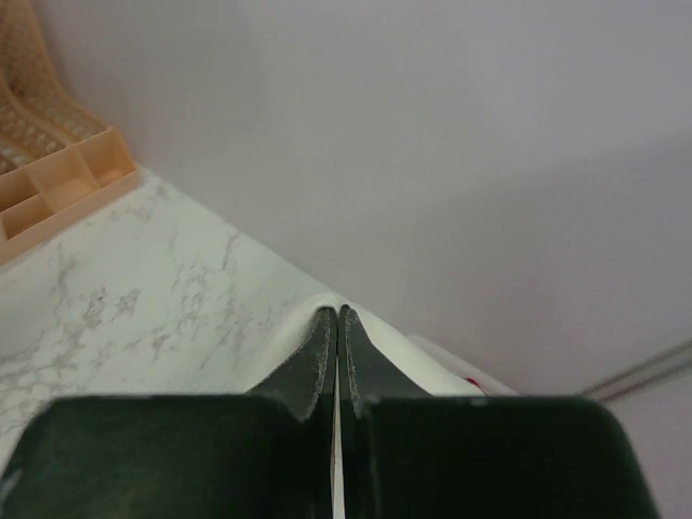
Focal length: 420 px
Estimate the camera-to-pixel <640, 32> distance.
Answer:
415 mm
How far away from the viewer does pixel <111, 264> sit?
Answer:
667 mm
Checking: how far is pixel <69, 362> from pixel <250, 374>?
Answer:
244 mm
